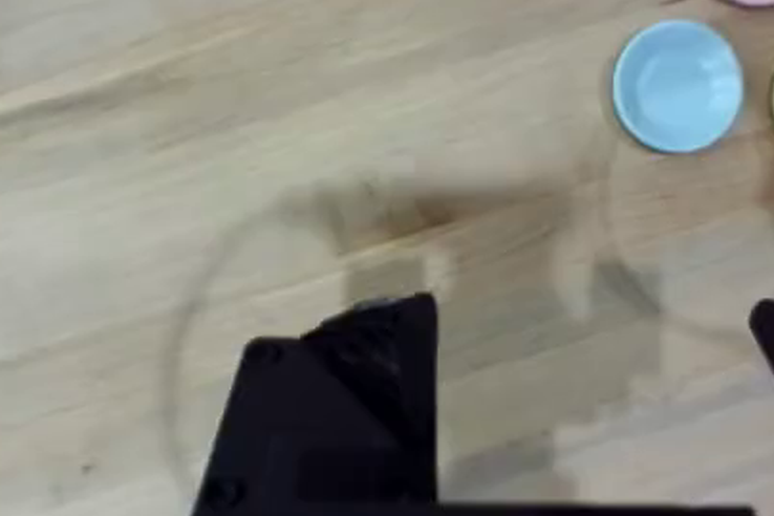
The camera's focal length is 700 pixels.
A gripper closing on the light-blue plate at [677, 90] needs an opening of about 0.078m.
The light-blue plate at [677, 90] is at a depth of 0.423m.
